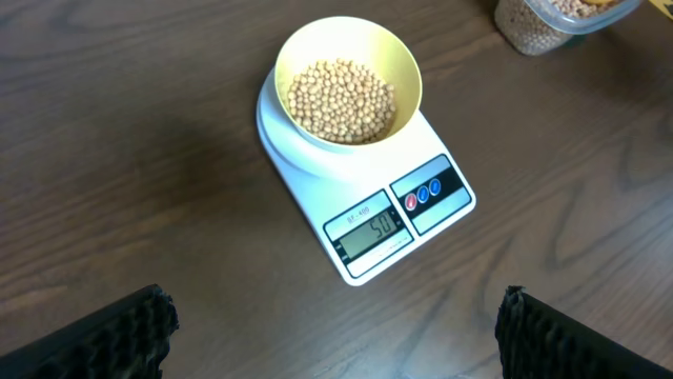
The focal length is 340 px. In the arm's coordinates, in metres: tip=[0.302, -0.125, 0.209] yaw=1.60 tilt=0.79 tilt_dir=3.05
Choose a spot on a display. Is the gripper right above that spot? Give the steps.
Display: at (372, 232)
Spot straight below the gripper: (307, 308)
Gap right in the image: about 0.055 m
Gap up in the image: about 0.065 m
Image right, in the arm's axes = (cos(yaw), sin(yaw)) = (cos(1.60), sin(1.60)) = (-0.029, 1.000)
Image up, in the arm's axes = (-sin(yaw), cos(yaw)) = (-1.000, -0.029)
Move = gap right * image right + gap up * image up = 0.055 * (-0.029, 1.000) + 0.065 * (-1.000, -0.029) = (-0.067, 0.053) m
Target = tip + move = (0.302, -0.125) + (-0.067, 0.053) = (0.235, -0.072) m
Distance to move = sqrt((-0.067)^2 + 0.053^2) = 0.085 m
Lined up (within 0.02 m)? 0.085 >= 0.02, so no
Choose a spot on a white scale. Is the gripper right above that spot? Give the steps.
White scale: at (384, 195)
Spot straight below the gripper: (307, 308)
Gap right in the image: about 0.065 m
Gap up in the image: about 0.099 m
Image right, in the arm's axes = (cos(yaw), sin(yaw)) = (cos(1.60), sin(1.60)) = (-0.029, 1.000)
Image up, in the arm's axes = (-sin(yaw), cos(yaw)) = (-1.000, -0.029)
Move = gap right * image right + gap up * image up = 0.065 * (-0.029, 1.000) + 0.099 * (-1.000, -0.029) = (-0.101, 0.062) m
Target = tip + move = (0.302, -0.125) + (-0.101, 0.062) = (0.201, -0.063) m
Distance to move = sqrt((-0.101)^2 + 0.062^2) = 0.119 m
Lined up (within 0.02 m)? 0.119 >= 0.02, so no
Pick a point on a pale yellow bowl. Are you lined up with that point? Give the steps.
Pale yellow bowl: at (338, 37)
Spot straight below the gripper: (307, 308)
Gap right in the image: about 0.015 m
Gap up in the image: about 0.226 m
Image right, in the arm's axes = (cos(yaw), sin(yaw)) = (cos(1.60), sin(1.60)) = (-0.029, 1.000)
Image up, in the arm's axes = (-sin(yaw), cos(yaw)) = (-1.000, -0.029)
Move = gap right * image right + gap up * image up = 0.015 * (-0.029, 1.000) + 0.226 * (-1.000, -0.029) = (-0.226, 0.008) m
Target = tip + move = (0.302, -0.125) + (-0.226, 0.008) = (0.076, -0.117) m
Distance to move = sqrt((-0.226)^2 + 0.008^2) = 0.226 m
Lined up (within 0.02 m)? 0.226 >= 0.02, so no
